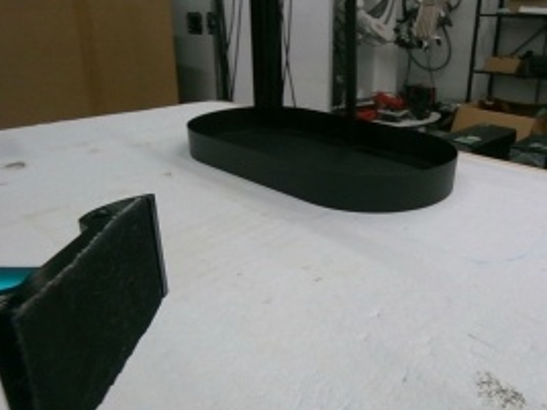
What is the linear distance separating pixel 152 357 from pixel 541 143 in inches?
70.53

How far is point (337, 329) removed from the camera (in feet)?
0.674

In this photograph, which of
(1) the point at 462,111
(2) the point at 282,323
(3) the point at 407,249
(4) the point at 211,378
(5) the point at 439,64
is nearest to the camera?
(4) the point at 211,378

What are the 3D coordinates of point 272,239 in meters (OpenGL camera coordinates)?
(0.000, -0.022, -0.288)

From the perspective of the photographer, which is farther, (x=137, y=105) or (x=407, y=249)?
(x=137, y=105)

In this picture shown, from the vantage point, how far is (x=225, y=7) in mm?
1659

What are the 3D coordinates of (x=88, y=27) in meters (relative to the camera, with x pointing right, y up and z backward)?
(-0.722, 0.703, -1.822)

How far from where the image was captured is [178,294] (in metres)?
0.239

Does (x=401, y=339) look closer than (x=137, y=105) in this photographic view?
Yes

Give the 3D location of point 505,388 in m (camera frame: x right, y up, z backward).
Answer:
(0.090, -0.072, -0.165)

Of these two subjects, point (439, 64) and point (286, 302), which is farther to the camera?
point (439, 64)

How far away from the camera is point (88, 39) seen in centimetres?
183.4

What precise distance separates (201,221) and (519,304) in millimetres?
208

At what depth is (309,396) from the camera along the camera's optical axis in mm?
171

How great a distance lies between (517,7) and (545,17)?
0.224m

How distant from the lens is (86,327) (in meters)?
0.071

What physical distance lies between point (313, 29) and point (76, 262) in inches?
83.53

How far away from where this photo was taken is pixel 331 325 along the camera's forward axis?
20.8 cm

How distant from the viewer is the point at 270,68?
1454 mm

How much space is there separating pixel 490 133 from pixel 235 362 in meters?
1.794

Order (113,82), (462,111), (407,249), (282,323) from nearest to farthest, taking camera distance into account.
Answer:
(282,323), (407,249), (113,82), (462,111)

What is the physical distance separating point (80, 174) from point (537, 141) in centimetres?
173.3

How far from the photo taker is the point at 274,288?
0.239m
